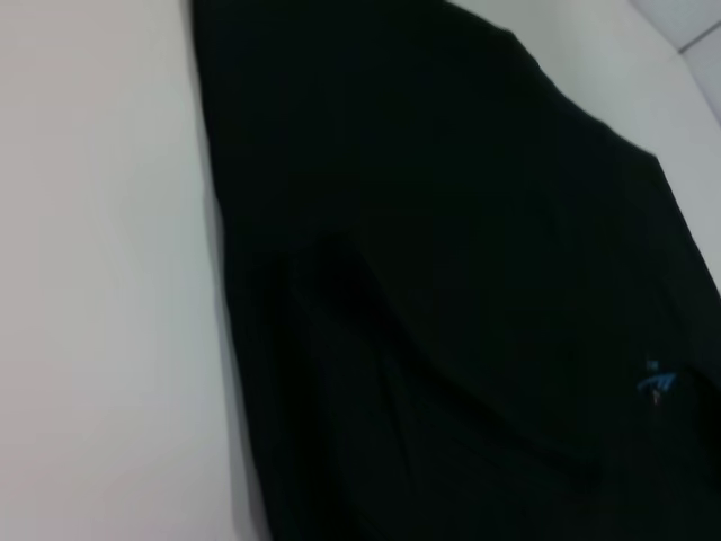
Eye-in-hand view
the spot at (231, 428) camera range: 0.21 meters
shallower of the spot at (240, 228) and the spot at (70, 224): the spot at (70, 224)
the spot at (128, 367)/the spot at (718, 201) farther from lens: the spot at (718, 201)
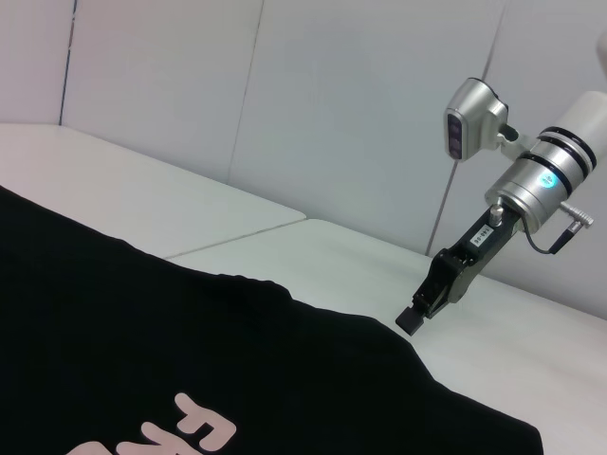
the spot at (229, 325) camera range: 0.49 meters
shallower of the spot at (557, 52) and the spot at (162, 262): the spot at (162, 262)
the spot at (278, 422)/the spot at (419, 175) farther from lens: the spot at (419, 175)
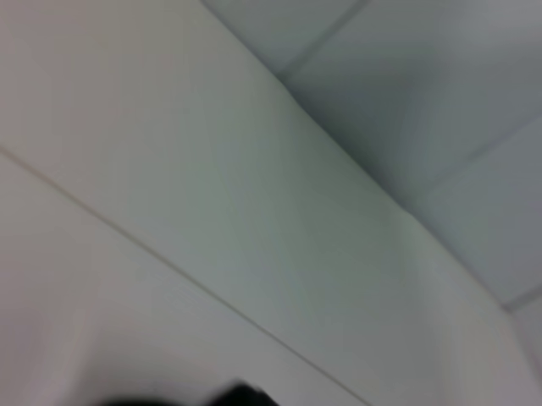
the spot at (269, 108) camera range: 0.70 meters
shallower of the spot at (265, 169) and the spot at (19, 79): the spot at (19, 79)
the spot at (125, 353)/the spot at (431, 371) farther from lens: the spot at (431, 371)
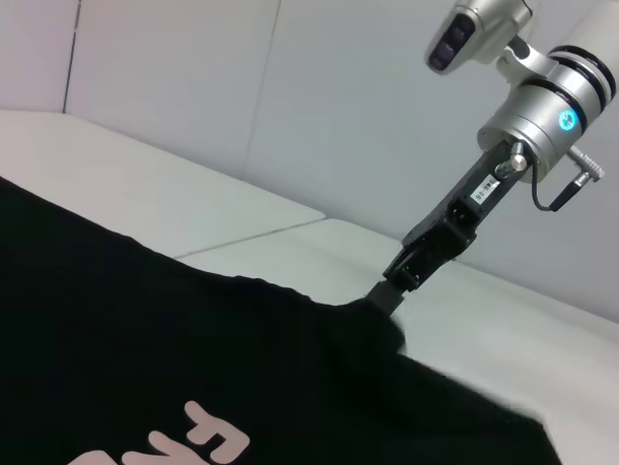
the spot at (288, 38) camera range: 0.94 meters
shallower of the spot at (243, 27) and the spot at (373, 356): the spot at (373, 356)
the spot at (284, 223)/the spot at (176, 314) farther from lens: the spot at (284, 223)
